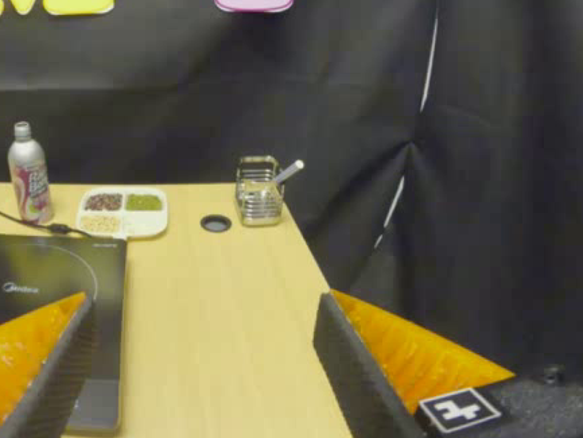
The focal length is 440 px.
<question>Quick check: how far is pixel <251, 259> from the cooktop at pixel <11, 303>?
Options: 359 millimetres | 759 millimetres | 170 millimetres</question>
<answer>359 millimetres</answer>
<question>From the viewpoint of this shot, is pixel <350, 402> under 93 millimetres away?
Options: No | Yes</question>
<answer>No</answer>
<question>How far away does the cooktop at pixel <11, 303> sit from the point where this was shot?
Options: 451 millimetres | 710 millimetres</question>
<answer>451 millimetres</answer>
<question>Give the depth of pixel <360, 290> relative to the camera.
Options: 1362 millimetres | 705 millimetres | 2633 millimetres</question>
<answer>1362 millimetres</answer>
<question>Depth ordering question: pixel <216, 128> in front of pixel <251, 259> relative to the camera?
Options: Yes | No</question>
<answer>No</answer>
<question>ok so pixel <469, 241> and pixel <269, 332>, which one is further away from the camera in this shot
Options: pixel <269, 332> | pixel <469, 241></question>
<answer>pixel <469, 241></answer>
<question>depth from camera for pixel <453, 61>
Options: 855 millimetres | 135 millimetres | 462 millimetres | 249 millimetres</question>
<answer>855 millimetres</answer>
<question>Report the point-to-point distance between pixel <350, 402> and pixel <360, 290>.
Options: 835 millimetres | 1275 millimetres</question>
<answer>1275 millimetres</answer>
